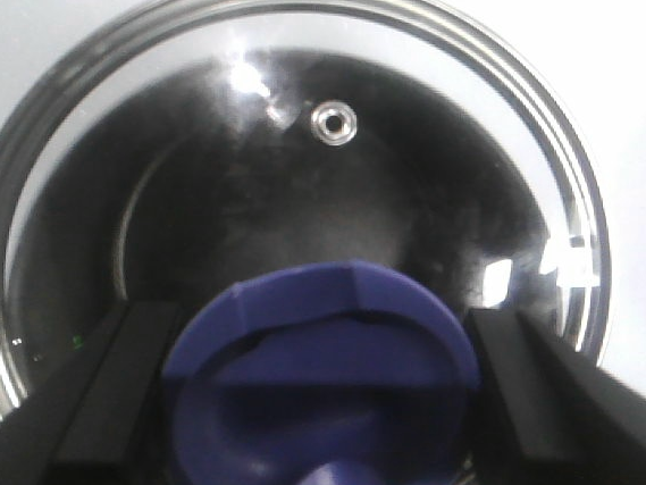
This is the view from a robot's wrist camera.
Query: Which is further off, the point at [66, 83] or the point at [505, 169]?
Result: The point at [505, 169]
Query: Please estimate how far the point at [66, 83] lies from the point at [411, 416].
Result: About 15.4cm
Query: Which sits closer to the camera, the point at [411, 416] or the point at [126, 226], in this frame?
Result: The point at [411, 416]
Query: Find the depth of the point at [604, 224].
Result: About 19.5cm
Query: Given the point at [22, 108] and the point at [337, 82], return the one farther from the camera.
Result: The point at [337, 82]
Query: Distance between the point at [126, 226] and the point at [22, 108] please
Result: About 6.1cm
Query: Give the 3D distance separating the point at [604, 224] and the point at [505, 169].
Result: About 4.0cm
